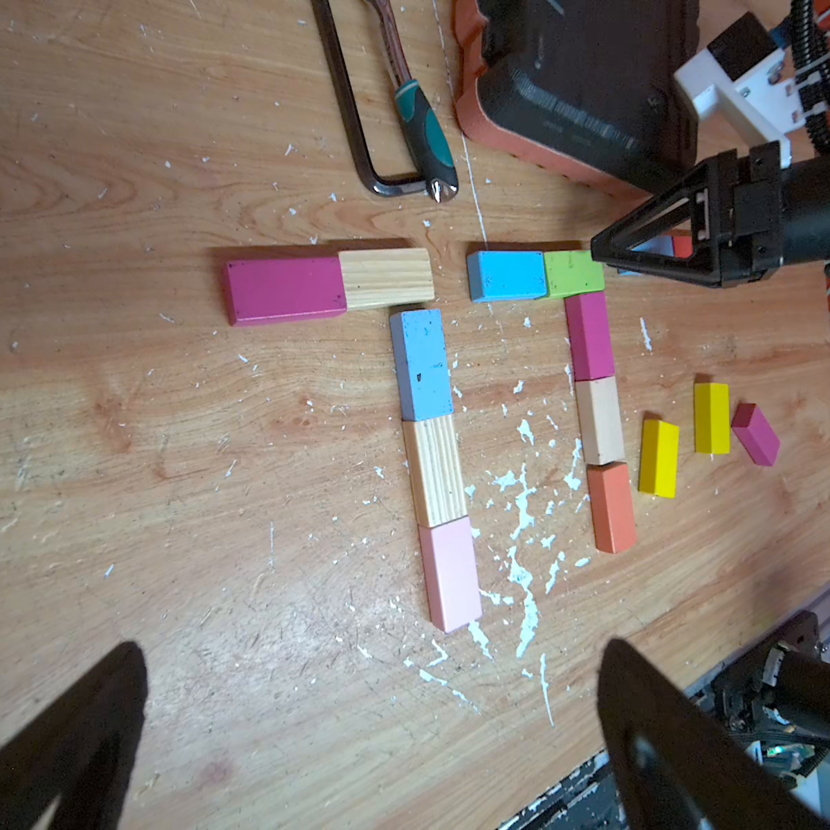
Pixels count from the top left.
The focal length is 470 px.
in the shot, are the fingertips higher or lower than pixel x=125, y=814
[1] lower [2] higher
[2] higher
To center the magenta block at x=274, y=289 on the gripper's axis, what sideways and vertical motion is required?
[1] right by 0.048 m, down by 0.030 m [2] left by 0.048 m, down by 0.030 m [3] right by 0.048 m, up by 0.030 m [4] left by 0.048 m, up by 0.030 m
[4] left by 0.048 m, up by 0.030 m
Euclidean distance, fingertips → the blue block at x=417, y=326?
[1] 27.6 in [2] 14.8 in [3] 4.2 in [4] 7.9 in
[4] 7.9 in
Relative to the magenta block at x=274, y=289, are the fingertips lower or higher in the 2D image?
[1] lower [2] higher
[1] lower
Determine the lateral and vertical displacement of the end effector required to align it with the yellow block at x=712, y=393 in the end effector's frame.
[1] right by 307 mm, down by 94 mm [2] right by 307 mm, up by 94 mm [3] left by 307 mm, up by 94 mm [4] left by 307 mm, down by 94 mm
[1] right by 307 mm, down by 94 mm
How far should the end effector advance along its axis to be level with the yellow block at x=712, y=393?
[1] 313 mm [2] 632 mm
[1] 313 mm
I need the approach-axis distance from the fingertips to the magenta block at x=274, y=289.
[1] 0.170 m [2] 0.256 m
[1] 0.170 m
